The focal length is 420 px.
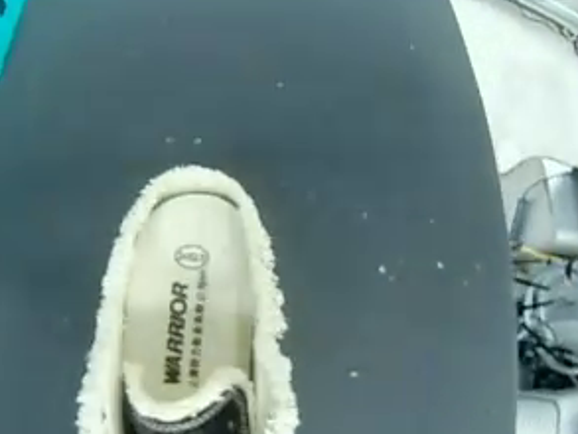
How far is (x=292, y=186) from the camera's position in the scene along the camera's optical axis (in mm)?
254

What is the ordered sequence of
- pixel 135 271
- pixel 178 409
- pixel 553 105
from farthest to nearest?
pixel 553 105, pixel 135 271, pixel 178 409

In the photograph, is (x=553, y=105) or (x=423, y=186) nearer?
(x=423, y=186)

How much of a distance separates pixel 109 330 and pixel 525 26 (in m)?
2.003

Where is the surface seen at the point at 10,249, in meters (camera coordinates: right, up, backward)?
(-0.168, -0.010, -0.215)

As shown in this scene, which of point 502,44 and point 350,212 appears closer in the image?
point 350,212

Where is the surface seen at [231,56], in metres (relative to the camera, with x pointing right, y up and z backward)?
(-0.037, 0.115, -0.277)

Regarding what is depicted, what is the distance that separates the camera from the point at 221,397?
0.141 meters

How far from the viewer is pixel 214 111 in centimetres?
26.1

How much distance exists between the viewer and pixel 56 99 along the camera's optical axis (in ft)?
0.813

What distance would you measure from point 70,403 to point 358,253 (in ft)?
0.628

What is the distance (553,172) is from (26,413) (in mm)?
1064

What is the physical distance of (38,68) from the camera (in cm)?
25.4

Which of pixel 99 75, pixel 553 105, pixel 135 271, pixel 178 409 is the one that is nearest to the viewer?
pixel 178 409

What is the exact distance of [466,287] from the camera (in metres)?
0.258

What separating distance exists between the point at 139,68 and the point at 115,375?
0.684 feet

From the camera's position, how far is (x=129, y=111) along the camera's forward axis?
0.252 m

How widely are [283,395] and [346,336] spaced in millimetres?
112

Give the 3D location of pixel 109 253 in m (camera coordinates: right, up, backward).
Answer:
(-0.102, -0.017, -0.224)

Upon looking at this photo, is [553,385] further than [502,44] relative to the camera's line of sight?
No

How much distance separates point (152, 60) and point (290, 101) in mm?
99

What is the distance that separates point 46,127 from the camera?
0.790 feet

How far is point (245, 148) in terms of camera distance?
25.6cm
